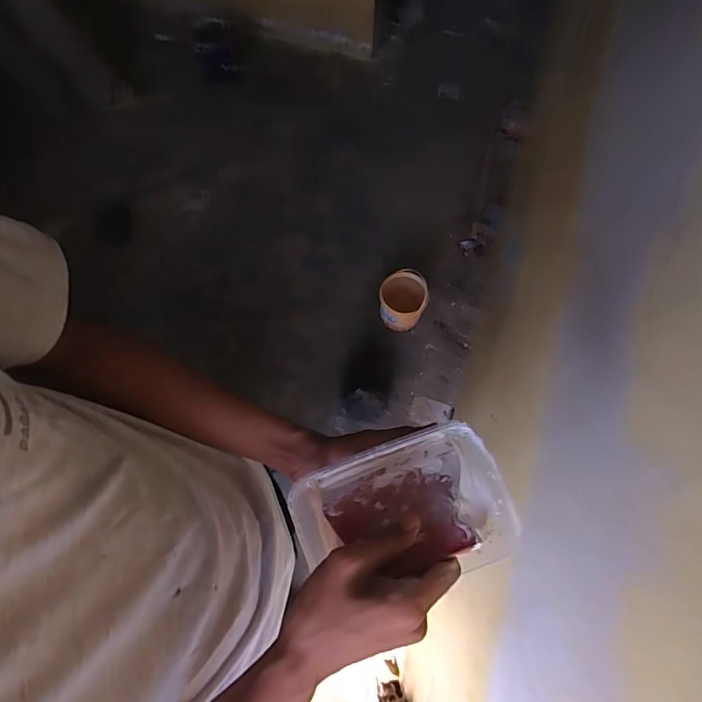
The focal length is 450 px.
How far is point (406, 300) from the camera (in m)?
1.486
